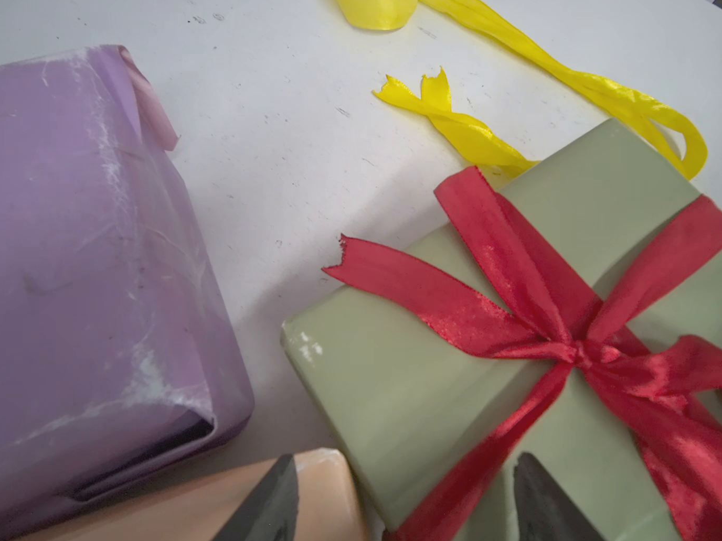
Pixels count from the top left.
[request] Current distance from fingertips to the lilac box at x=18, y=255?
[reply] 11.9 cm.
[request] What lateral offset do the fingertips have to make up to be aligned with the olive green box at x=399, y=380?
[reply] Right: 0.5 cm.
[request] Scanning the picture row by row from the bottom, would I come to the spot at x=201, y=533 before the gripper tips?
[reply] Yes.
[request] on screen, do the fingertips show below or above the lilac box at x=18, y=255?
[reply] Below.
